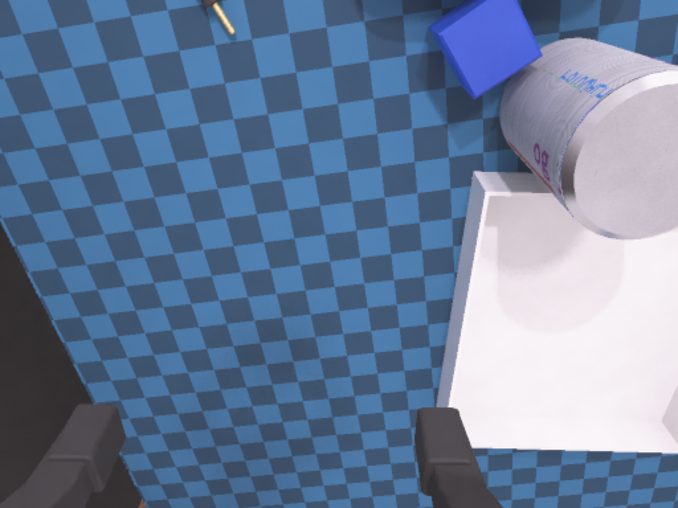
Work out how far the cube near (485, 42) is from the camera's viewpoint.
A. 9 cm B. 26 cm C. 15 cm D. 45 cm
B
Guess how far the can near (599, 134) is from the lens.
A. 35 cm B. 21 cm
B
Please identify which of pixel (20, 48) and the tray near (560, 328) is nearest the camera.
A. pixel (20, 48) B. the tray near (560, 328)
A
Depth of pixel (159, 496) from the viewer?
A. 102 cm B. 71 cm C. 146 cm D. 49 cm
D
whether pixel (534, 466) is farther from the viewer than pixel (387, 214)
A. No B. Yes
B
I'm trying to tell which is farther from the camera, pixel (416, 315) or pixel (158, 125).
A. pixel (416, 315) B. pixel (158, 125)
A
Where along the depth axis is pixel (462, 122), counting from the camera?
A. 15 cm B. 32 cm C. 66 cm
B
